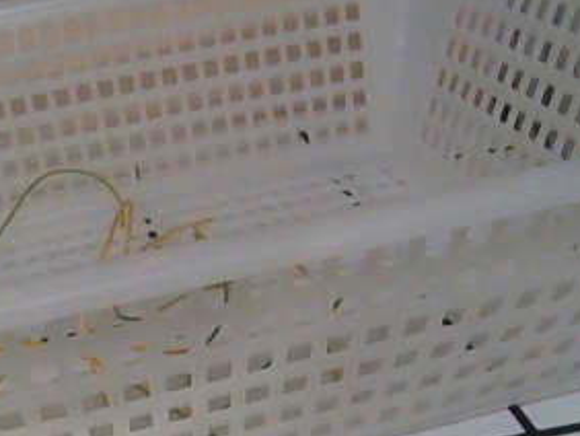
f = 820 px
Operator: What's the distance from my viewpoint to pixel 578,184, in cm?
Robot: 19.0 centimetres
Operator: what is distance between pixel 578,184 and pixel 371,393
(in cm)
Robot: 8.0 centimetres
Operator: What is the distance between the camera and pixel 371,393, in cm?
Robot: 23.2 centimetres
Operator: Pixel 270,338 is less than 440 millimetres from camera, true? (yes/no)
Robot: yes
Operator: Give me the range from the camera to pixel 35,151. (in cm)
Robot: 38.5 centimetres
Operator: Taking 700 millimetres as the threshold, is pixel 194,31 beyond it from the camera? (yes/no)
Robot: no
